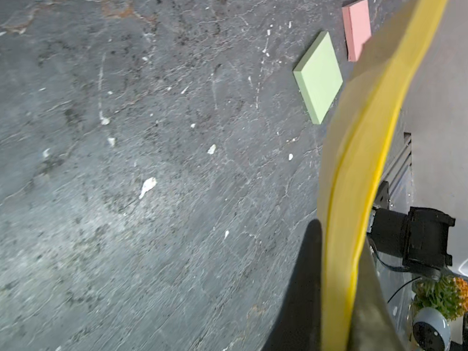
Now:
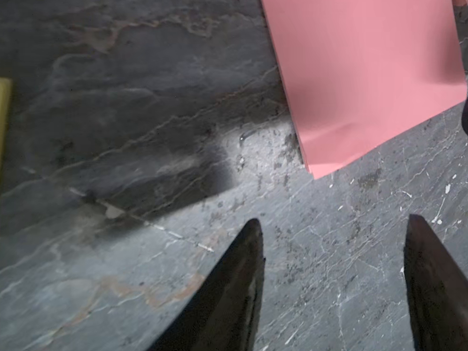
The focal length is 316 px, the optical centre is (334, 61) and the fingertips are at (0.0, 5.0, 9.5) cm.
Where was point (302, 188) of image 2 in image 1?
out of view
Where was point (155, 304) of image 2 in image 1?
[106, 13]
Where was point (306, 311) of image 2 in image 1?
[192, 73]
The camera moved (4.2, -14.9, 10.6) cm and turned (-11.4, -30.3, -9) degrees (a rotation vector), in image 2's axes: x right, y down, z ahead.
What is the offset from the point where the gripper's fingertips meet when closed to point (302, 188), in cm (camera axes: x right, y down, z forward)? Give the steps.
Match in image 1: out of view, so can't triangulate
Depth by eye: about 12.0 cm
Right of the camera: about -1.2 cm
Down from the camera: about 4.6 cm
Offset = (right, down, depth) - fingertips = (-1.2, 4.6, 12.0) - (0.0, 5.0, 9.5) = (-1.2, -0.4, 2.5) cm
Between the fingers? no
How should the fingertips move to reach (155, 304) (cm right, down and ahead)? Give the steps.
Match in image 1: (106, 13)
Lens distortion: small
Without the rotation = (106, 13) rotated by (11.4, 30.3, 9) degrees = (311, -58)
Disparity in y = -58 - 304 = -362 px
Pixels from centre = -58 - 61 = -119 px
Depth = (focal length * move down - pixels from centre * move ahead) / disparity = (316 * (-14.9) - (-119) * 10.6) / (-362) = (-4708.4 - (-1261.4)) / (-362) = -3447 / (-362) = 9.5 cm
Right of the camera: about -5.4 cm
Down from the camera: about 6.9 cm
Offset = (right, down, depth) - fingertips = (-5.4, 6.9, 9.5) - (0.0, 5.0, 9.5) = (-5.4, 1.9, 0.0) cm
Between the fingers? no
